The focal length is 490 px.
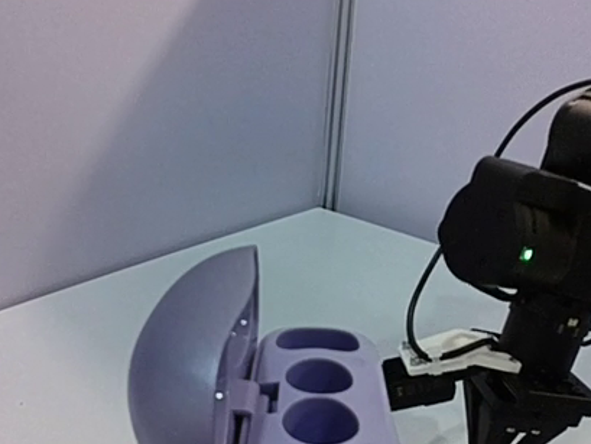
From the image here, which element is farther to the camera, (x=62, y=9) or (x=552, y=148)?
(x=62, y=9)

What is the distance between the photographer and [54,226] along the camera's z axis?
2.057 feet

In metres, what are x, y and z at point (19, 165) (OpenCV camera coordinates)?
(-0.355, -0.076, 0.565)

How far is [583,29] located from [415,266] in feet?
1.673

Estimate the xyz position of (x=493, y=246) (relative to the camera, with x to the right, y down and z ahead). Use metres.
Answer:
(0.102, 0.012, 0.240)

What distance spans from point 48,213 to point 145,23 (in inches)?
11.79

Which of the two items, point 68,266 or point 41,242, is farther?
point 68,266

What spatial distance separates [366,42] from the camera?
0.981m

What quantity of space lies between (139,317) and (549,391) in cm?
48.8

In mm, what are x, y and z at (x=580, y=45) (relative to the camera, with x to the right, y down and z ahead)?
(481, -309, 709)

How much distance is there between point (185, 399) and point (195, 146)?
2.459ft

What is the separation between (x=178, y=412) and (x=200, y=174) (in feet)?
2.514

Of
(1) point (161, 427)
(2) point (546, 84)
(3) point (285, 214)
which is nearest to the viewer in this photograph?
(1) point (161, 427)

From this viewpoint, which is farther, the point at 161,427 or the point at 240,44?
the point at 240,44

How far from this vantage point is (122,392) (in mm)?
456

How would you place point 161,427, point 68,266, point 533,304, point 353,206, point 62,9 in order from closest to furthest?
point 161,427
point 533,304
point 62,9
point 68,266
point 353,206

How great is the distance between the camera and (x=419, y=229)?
99.9cm

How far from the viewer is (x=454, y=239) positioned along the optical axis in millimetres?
265

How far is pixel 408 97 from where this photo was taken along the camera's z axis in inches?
37.36

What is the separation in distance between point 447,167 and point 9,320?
80.0 centimetres

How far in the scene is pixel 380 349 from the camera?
1.858 feet

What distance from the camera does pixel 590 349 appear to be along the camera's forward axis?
0.568 m

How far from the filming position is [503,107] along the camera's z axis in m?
0.827
